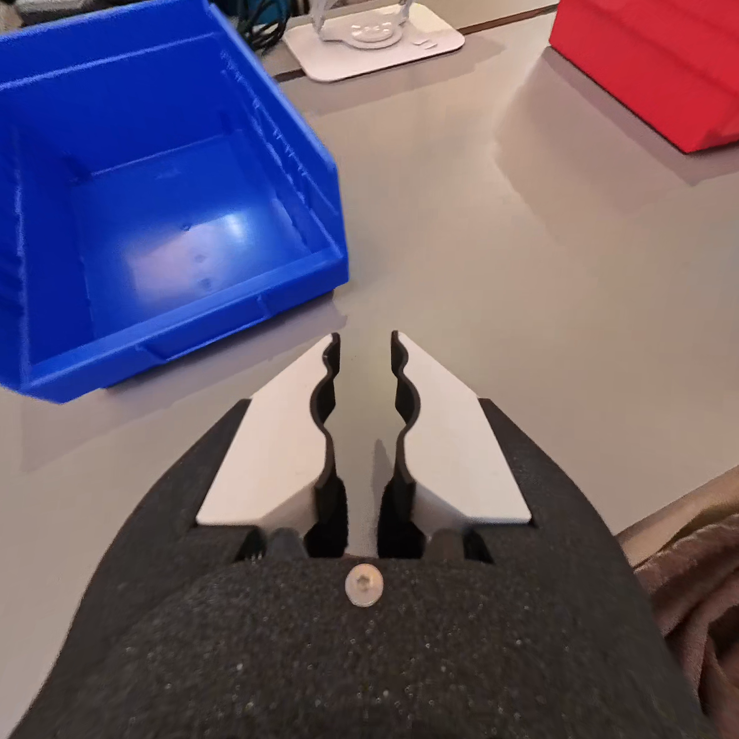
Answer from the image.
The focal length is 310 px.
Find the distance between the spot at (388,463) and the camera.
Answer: Around 20 cm.
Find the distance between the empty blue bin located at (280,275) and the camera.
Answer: Around 20 cm.
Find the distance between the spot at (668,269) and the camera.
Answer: Around 25 cm.
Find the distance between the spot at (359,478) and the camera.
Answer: Around 20 cm.
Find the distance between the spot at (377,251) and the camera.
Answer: Around 28 cm.
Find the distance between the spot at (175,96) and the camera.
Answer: Around 31 cm.
